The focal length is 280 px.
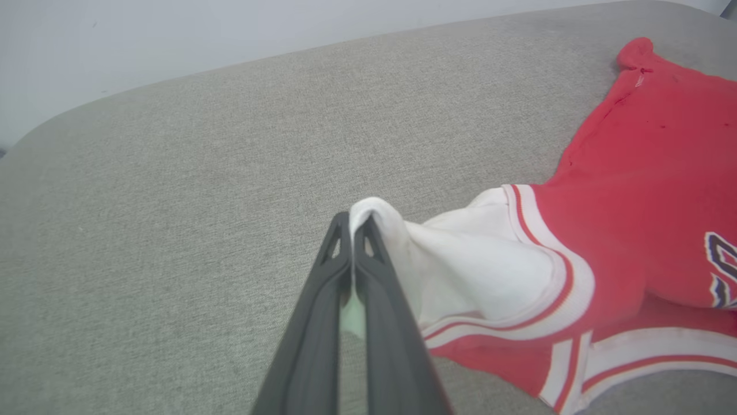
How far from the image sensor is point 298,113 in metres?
0.278

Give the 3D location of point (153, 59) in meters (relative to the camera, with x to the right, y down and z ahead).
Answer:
(-0.400, -0.260, 0.510)

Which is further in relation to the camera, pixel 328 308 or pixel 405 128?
pixel 405 128

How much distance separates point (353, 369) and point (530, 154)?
0.664 ft

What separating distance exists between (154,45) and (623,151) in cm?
69.5

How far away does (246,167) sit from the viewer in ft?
0.776

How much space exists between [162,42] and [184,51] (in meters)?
0.037

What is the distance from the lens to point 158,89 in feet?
1.188

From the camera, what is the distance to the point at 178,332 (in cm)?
16.4

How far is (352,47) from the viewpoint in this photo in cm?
37.9

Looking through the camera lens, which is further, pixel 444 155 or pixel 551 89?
pixel 551 89

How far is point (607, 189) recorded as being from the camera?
0.608 ft

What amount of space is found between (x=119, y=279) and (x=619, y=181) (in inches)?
13.85

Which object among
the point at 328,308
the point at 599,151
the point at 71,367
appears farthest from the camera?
the point at 599,151

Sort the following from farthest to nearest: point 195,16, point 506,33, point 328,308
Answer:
1. point 195,16
2. point 506,33
3. point 328,308

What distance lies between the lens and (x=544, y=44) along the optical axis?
0.335 metres

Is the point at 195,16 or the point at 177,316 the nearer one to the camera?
the point at 177,316

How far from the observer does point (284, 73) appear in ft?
1.122

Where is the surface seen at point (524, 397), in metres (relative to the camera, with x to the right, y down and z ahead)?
(0.083, 0.104, 0.142)

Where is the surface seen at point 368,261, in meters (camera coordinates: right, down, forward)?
(0.000, 0.017, 0.078)

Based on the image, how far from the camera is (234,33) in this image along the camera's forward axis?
51.2cm

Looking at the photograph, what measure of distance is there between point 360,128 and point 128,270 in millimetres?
206

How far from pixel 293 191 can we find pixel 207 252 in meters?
0.073
